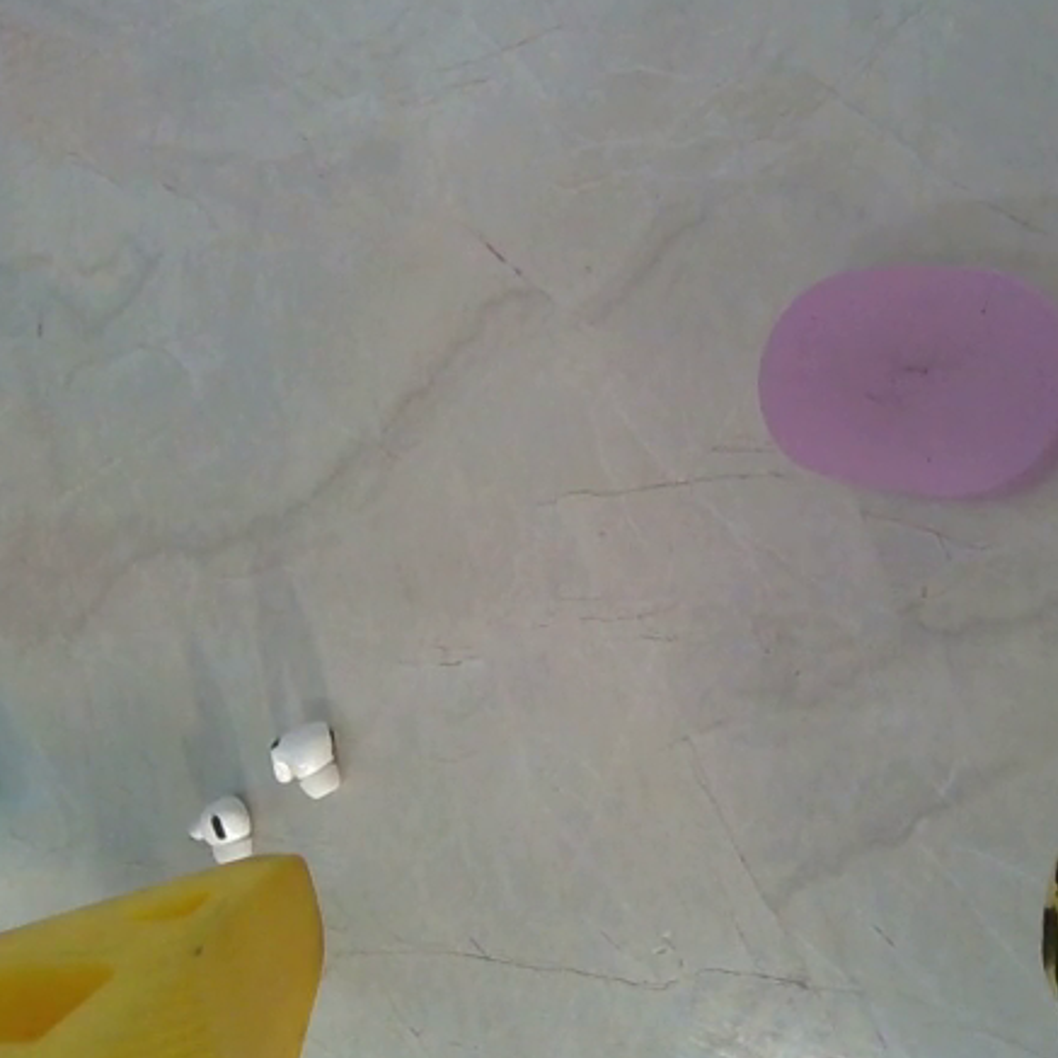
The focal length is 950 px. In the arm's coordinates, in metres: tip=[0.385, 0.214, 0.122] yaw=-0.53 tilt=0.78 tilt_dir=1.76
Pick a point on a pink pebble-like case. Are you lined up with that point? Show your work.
Pink pebble-like case: pixel (923, 381)
Where the gripper would land if it went straight down: (990, 771)
Gap right in the picture ≈ -0.001 m
Gap up in the picture ≈ 0.071 m
Picture right, in the arm's axes = (cos(yaw), sin(yaw)) = (cos(-0.53), sin(-0.53)) = (0.863, -0.506)
Picture up, in the arm's axes = (-sin(yaw), cos(yaw)) = (0.506, 0.863)
Move = gap right × picture right + gap up × picture up = -0.001 × (0.863, -0.506) + 0.071 × (0.506, 0.863) = (0.035, 0.062) m
Target = tip + move = (0.385, 0.214) + (0.035, 0.062) = (0.420, 0.276) m
Distance to move = √(0.035² + 0.062²) = 0.071 m
Lined up (within 0.02 m)? 0.071 ≥ 0.02, so no
